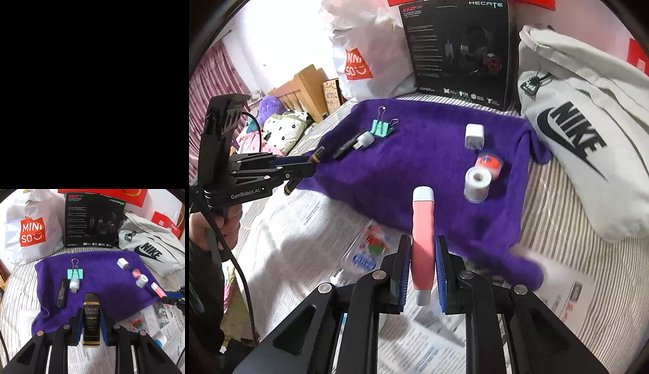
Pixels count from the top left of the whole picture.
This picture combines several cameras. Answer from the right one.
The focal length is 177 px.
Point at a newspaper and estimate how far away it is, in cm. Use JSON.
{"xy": [304, 230], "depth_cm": 22.5}
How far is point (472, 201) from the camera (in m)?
0.201
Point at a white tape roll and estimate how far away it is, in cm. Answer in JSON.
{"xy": [477, 181], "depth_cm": 19.1}
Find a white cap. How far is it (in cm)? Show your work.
Position in the image: (423, 194)
Opposite edges: (412, 193), (433, 194)
Span in pixels = sqrt((433 - 412)^2 + (194 - 193)^2) = 21 px
Physical span: about 1.5 cm
Depth = focal length * physical span / span in pixels = 177 * 1.5 / 21 = 12.6 cm
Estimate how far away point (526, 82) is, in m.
0.212
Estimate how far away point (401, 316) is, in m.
0.149
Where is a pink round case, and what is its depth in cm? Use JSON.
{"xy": [489, 162], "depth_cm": 20.4}
